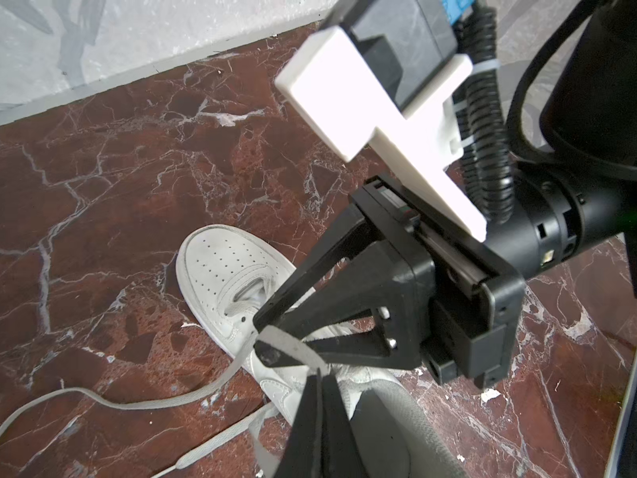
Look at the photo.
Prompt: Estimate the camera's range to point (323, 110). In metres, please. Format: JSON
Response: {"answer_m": 0.073}

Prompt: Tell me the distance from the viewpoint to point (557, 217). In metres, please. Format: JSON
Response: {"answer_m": 0.119}

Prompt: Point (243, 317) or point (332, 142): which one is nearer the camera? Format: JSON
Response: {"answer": "point (332, 142)"}

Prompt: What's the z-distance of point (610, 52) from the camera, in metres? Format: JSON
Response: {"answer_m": 0.089}

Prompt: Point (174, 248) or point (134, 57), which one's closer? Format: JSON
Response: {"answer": "point (174, 248)"}

